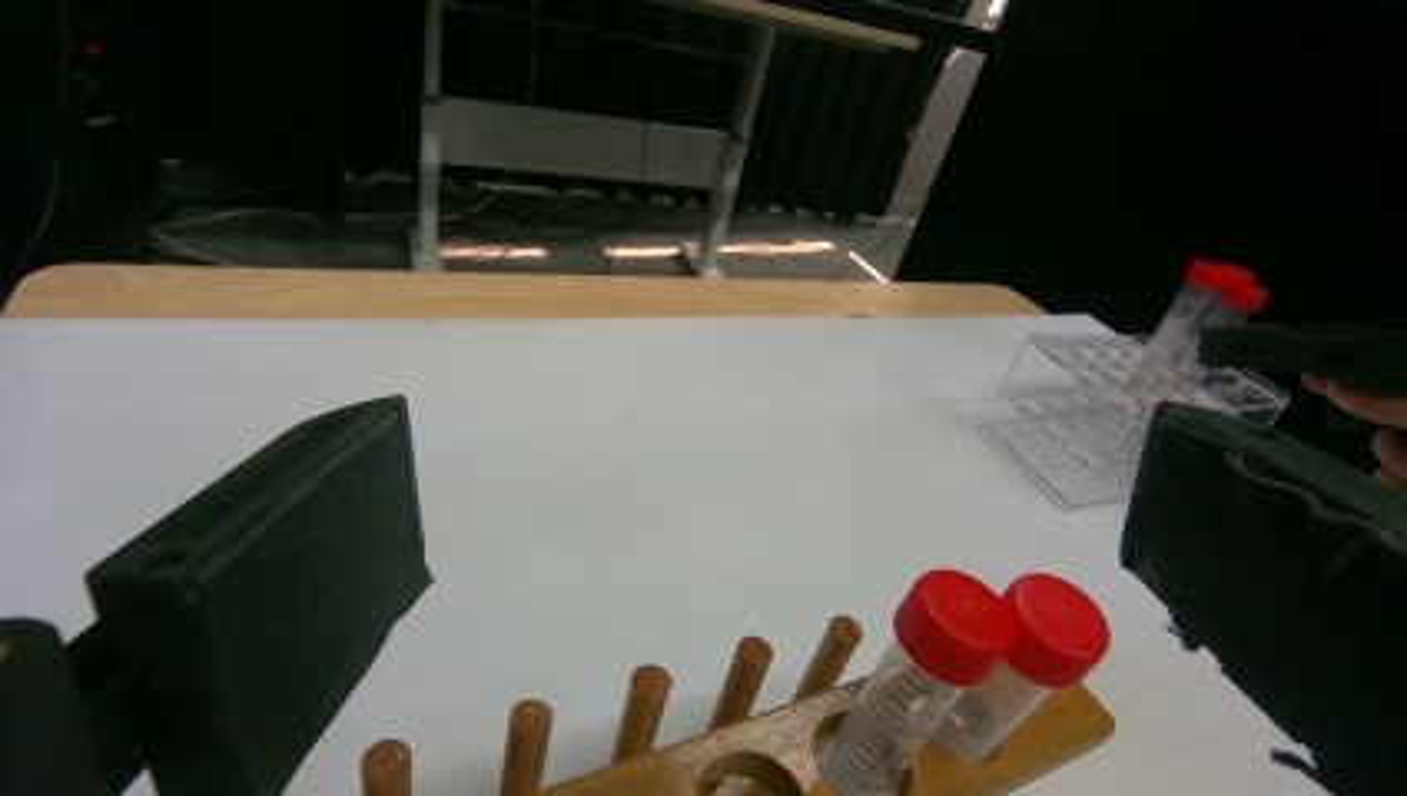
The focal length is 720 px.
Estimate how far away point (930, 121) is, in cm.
272.9
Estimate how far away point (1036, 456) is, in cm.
45.1
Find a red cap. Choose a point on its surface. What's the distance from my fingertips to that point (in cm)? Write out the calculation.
Where the fingertips would meet: pixel (765, 447), depth: about 11.4 cm
Red cap: pixel (954, 625), depth: about 13.5 cm
Ahead = object depth - fingertip depth = 13.5 - 11.4 = 2.1 cm
Right of the fingertips: about 3.7 cm
Down from the fingertips: about 3.5 cm
Total distance = sqrt(ahead^2 + right^2 + down^2) = sqrt(2.1^2 + 3.7^2 + 3.5^2) = 5.5 cm
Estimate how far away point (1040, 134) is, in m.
1.341
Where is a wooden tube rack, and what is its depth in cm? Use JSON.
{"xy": [754, 754], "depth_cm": 15.5}
